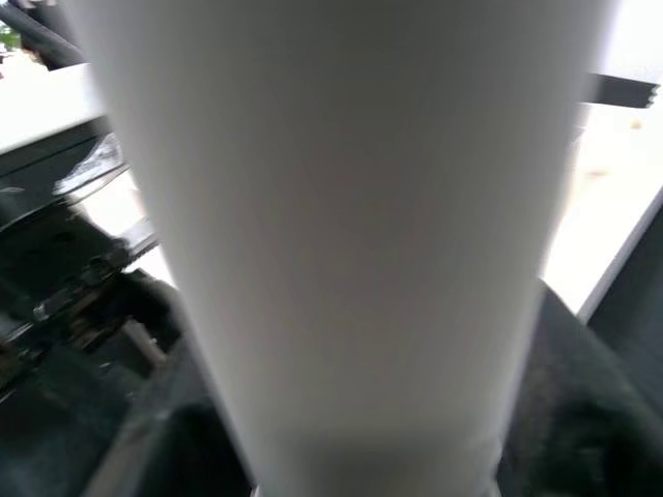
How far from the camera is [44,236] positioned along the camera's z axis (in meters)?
0.120

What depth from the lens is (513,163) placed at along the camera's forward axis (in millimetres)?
46

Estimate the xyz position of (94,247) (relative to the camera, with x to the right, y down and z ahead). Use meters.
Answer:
(-0.074, 0.002, 0.129)

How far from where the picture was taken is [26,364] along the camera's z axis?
12.9cm

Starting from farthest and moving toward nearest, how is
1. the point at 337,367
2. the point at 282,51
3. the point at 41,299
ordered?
the point at 41,299 → the point at 337,367 → the point at 282,51

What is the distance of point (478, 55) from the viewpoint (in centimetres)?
3.8

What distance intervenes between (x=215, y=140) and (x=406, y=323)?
31 millimetres

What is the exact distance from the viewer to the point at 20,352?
12.8 cm

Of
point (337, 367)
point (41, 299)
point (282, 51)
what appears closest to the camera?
point (282, 51)

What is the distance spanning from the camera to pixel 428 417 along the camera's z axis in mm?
63

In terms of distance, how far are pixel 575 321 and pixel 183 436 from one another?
6.3cm

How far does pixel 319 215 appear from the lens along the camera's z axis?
1.61 inches

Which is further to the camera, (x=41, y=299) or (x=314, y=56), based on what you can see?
(x=41, y=299)

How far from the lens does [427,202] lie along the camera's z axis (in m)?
0.043

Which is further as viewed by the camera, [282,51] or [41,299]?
[41,299]

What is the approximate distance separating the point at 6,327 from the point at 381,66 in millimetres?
145

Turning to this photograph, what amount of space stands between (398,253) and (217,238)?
1.9 cm

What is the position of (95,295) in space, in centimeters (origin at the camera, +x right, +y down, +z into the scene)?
(-7.9, 1.8, 13.9)

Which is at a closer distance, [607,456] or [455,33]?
[455,33]

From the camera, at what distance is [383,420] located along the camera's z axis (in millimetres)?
62

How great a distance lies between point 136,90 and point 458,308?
0.043 metres

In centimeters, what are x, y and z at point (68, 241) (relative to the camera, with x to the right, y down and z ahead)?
(-7.9, 0.0, 12.4)
